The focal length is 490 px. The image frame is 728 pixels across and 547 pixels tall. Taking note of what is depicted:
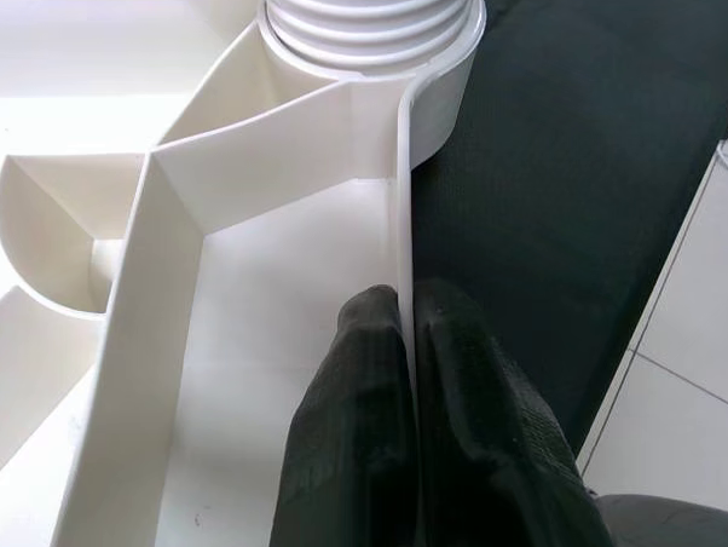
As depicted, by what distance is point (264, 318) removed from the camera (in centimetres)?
14.3

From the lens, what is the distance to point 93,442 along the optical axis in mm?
99

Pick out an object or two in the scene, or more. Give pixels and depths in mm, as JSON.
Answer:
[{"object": "ridged leg collar", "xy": [370, 17], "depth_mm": 111}]

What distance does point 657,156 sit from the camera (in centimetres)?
16.7

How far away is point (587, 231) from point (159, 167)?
12.8 centimetres

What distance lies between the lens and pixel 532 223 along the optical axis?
0.158 metres

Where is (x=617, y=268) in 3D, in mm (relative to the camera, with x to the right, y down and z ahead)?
(77, -2, 150)

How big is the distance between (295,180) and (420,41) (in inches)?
2.16

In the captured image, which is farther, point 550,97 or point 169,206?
point 550,97

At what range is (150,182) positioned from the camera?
0.128 metres

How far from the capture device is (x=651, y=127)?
0.173 meters

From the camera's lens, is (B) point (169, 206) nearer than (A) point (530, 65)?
Yes

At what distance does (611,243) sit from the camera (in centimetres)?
15.3

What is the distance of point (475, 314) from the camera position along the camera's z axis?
0.076m

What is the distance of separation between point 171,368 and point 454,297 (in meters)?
0.085

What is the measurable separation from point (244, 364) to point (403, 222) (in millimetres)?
62

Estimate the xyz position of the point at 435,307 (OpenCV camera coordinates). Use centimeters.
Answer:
(1.1, 0.5, 7.7)
